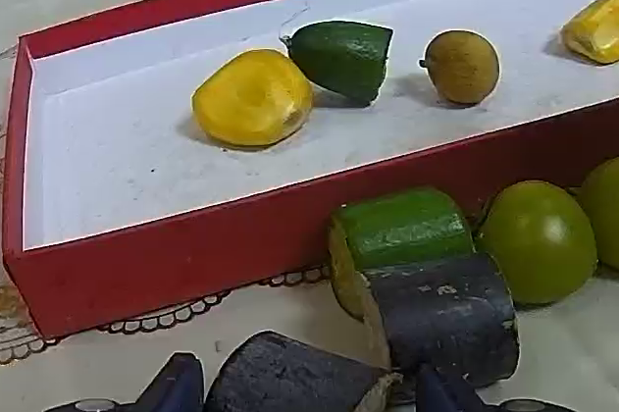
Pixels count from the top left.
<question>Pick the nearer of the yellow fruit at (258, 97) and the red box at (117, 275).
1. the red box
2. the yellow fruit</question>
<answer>1</answer>
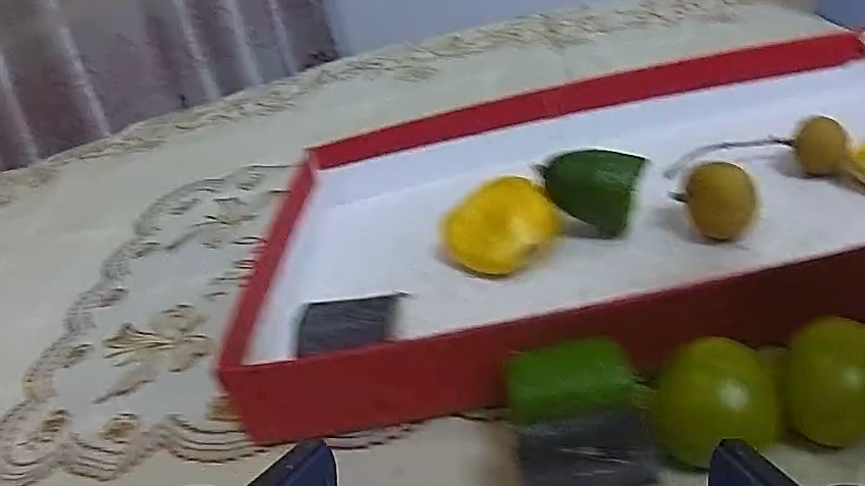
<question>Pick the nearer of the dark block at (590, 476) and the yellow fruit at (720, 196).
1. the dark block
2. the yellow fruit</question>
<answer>1</answer>
